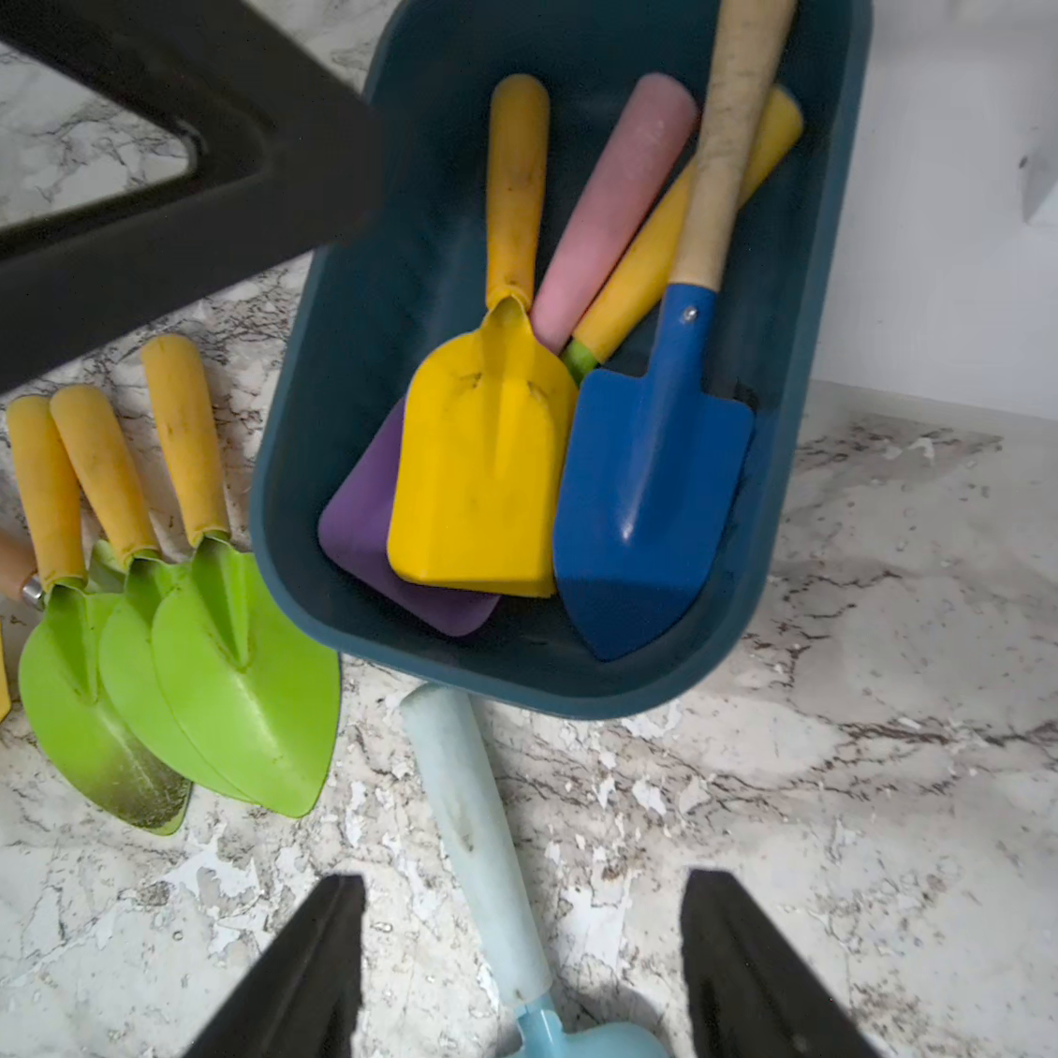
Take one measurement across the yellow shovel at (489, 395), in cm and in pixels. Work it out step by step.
True size ≈ 19.5 cm
Opposite edges: (468, 589), (526, 74)
Size in the image = √((526 − 468)² + (589 − 74)²) = 518 px
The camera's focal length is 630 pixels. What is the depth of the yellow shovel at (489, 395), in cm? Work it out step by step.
Depth = focal length × true size / size in the image = 630 × 19.5 / 518 = 23.7 cm
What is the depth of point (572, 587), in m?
0.228
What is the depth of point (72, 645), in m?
0.273
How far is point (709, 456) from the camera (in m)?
0.217
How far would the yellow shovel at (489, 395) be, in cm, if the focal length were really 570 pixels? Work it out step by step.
Depth = focal length × true size / size in the image = 570 × 19.5 / 518 = 21.5 cm
